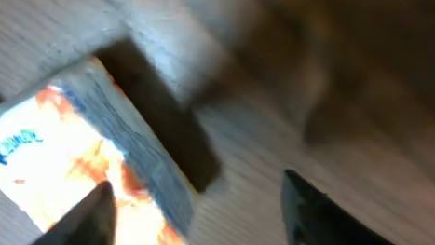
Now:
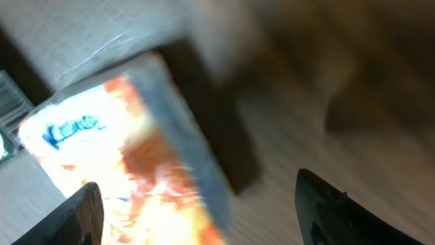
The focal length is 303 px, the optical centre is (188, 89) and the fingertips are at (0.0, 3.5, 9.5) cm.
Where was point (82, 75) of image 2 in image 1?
[29, 84]
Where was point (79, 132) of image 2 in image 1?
[20, 147]
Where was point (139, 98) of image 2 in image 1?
[71, 107]
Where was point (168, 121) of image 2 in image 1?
[106, 127]
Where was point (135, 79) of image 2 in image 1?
[64, 89]
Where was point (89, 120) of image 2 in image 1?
[27, 134]
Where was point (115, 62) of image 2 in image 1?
[59, 68]
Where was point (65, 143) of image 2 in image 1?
[11, 158]
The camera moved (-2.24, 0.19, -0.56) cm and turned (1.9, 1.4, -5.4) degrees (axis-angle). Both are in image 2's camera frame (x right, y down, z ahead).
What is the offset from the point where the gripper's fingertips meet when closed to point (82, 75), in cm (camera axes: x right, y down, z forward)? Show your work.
Same point in image 1: (29, 84)
Lens distortion: small
Without the rotation = (29, 84) rotated by (-1.9, -1.4, 5.4) degrees = (20, 79)
Parallax in x = 20 - 82 = -62 px
Pixels from centre = 20 - 188 = -168 px
Depth = (focal length · move right - pixels from centre · move ahead) / parallax = (303 · (-2.24) - (-168) · (-0.56)) / (-62) = (-678.72 - 94.08) / (-62) = -772.8 / (-62) = 12.5 cm
Right of the camera = (x - centre x) · depth / focal length = (82 - 188) · 12.5 / 303 = -4.4 cm
Down from the camera = (y - centre y) · depth / focal length = (75 - 89) · 12.5 / 303 = -0.6 cm
Offset = (right, down, depth) - fingertips = (-4.4, -0.6, 12.5) - (0.0, 3.5, 9.5) = (-4.4, -4.1, 3.0) cm
Is that point where the fingertips would close? no
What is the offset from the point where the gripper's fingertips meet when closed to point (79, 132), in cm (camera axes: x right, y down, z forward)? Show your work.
Same point in image 1: (20, 147)
Lens distortion: small
Without the rotation = (20, 147) rotated by (-1.9, -1.4, 5.4) degrees = (4, 142)
Parallax in x = 4 - 79 = -75 px
Pixels from centre = 4 - 188 = -184 px
Depth = (focal length · move right - pixels from centre · move ahead) / parallax = (303 · (-2.24) - (-184) · (-0.56)) / (-75) = (-678.72 - 103.04) / (-75) = -781.76 / (-75) = 10.4 cm
Right of the camera = (x - centre x) · depth / focal length = (79 - 188) · 10.4 / 303 = -3.7 cm
Down from the camera = (y - centre y) · depth / focal length = (132 - 89) · 10.4 / 303 = 1.5 cm
Offset = (right, down, depth) - fingertips = (-3.7, 1.5, 10.4) - (0.0, 3.5, 9.5) = (-3.7, -2.0, 0.9) cm
Is that point where the fingertips would close? no
